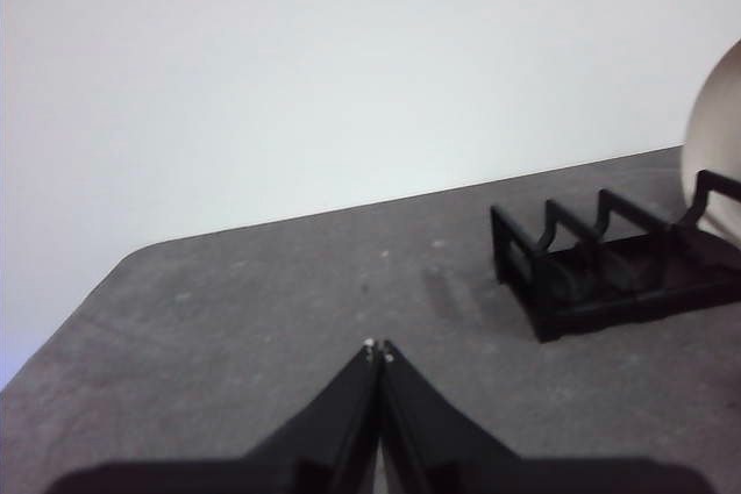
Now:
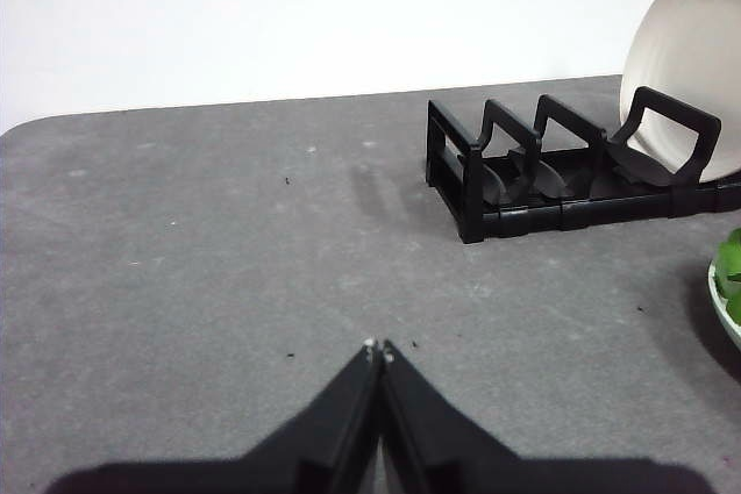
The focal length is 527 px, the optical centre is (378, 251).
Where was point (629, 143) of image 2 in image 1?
[699, 225]
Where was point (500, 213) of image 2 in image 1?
[573, 309]
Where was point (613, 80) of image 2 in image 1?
[678, 152]
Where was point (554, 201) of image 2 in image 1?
[627, 294]
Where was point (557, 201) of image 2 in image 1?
[630, 294]
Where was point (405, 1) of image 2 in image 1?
[461, 107]
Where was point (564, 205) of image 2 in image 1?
[638, 297]
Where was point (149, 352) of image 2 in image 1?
hidden
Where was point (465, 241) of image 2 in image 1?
[541, 340]
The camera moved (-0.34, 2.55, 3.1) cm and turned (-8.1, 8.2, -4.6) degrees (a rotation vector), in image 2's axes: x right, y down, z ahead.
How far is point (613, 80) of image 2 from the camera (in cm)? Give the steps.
Same point in image 1: (678, 152)
Lens distortion: small
Without the rotation = (678, 152) rotated by (8.1, -8.2, 4.6) degrees = (602, 103)
Shift in y = 103 - 80 = 23 px
Pixels from centre = 103 - 251 = -148 px
Depth = (focal length * move down - pixels from centre * move ahead) / shift = (527 * 2.55 - (-148) * 3.1) / 23 = (1343.85 - (-458.8)) / 23 = 1802.65 / 23 = 78.4 cm
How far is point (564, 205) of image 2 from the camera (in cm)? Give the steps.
Same point in image 1: (638, 297)
Lens distortion: small
Without the rotation = (638, 297) rotated by (8.1, -8.2, 4.6) degrees = (548, 238)
Shift in y = 238 - 205 = 33 px
Pixels from centre = 238 - 251 = -13 px
Depth = (focal length * move down - pixels from centre * move ahead) / shift = (527 * 2.55 - (-13) * 3.1) / 33 = (1343.85 - (-40.3)) / 33 = 1384.15 / 33 = 41.9 cm
